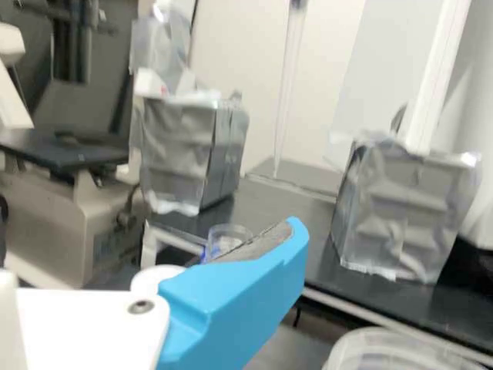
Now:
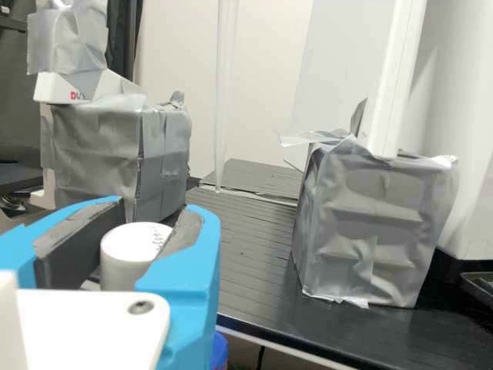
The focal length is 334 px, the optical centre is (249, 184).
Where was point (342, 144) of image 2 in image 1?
[384, 141]
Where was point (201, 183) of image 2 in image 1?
[248, 173]
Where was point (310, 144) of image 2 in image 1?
[354, 142]
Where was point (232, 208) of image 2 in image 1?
[276, 195]
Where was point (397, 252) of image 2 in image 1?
[424, 234]
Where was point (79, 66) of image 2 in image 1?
[169, 65]
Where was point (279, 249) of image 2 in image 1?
[318, 230]
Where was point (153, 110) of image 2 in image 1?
[224, 106]
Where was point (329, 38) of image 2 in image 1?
[376, 49]
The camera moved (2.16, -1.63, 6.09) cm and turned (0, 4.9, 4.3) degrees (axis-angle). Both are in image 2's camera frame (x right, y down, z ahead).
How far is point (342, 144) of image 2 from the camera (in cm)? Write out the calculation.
Match in image 1: (384, 141)
Lens distortion: small
Corrected for the turn = (384, 141) rotated by (0, -4.9, -4.3) degrees = (348, 134)
Parallax in y = 134 - 144 = -10 px
Pixels from centre = 134 - 184 = -50 px
Depth = (focal length * move down - pixels from centre * move ahead) / parallax = (334 * (-1.63) - (-50) * 6.09) / (-10) = (-544.42 - (-304.5)) / (-10) = -239.92 / (-10) = 24.0 cm
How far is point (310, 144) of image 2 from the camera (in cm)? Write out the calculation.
Match in image 1: (354, 142)
Lens distortion: small
Corrected for the turn = (354, 142) rotated by (0, -4.9, -4.3) degrees = (320, 136)
Parallax in x = 320 - 310 = 10 px
Pixels from centre = 320 - 249 = 71 px
Depth = (focal length * move right - pixels from centre * move ahead) / parallax = (334 * 2.16 - 71 * 6.09) / 10 = (721.44 - 432.39) / 10 = 289.05 / 10 = 28.9 cm
